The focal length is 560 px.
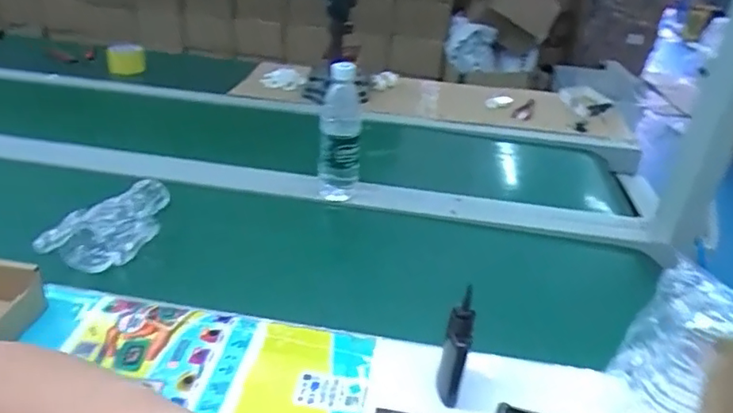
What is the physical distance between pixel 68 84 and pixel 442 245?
1.086m

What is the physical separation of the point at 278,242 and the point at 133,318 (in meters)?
0.403

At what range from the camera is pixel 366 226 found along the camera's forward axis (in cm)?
101.2

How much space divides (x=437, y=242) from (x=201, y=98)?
75.1cm

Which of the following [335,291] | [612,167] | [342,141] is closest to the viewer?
[342,141]

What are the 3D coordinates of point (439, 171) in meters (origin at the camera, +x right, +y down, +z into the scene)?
(0.171, -0.083, 1.316)

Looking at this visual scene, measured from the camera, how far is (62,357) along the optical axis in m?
0.269

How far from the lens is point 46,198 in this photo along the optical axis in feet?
3.589

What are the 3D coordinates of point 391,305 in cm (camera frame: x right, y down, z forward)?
(5.1, 20.2, 113.8)

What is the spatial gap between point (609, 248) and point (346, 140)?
486 mm

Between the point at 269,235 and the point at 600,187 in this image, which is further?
the point at 600,187

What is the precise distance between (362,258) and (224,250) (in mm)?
273

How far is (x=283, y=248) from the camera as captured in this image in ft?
3.535

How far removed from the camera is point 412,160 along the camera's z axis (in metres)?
1.283

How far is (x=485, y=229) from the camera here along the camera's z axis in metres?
0.996

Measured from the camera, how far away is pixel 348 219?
39.32 inches

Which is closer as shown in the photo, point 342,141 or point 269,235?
point 342,141

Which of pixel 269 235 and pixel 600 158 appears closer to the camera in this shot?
pixel 269 235

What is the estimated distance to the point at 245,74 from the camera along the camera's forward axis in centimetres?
173.2

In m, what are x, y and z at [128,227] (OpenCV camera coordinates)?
(-0.337, 0.030, 0.790)

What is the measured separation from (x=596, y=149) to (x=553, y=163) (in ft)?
0.322

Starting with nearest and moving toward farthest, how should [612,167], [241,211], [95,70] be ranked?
1. [241,211]
2. [612,167]
3. [95,70]

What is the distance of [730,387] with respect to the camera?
194 millimetres
